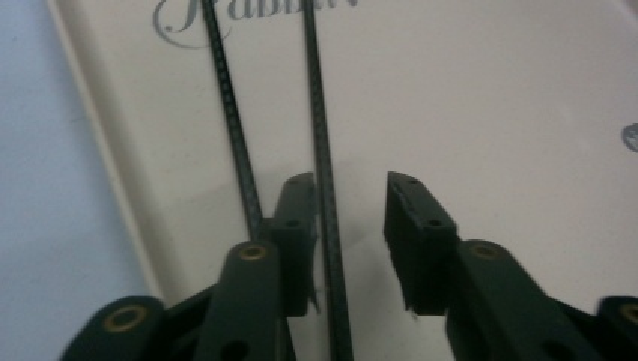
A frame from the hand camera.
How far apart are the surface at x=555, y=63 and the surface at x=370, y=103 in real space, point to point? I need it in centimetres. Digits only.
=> 14.2
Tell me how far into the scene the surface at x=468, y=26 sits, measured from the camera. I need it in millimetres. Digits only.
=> 187
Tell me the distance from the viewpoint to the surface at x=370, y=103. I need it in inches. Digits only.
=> 5.7
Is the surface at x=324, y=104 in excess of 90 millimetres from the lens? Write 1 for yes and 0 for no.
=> 1
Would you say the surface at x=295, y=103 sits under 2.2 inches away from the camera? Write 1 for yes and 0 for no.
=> 0
